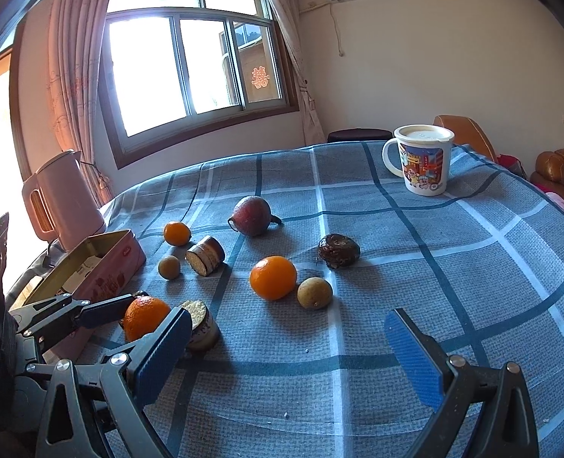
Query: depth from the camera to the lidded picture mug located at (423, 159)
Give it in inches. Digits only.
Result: 11.1
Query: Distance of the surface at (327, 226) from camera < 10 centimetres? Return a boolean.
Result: False
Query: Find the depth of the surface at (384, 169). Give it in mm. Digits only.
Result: 385
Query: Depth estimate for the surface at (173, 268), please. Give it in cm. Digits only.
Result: 24.0
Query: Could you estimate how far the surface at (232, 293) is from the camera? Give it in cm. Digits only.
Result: 21.0
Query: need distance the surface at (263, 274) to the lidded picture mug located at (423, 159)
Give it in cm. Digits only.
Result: 27.8
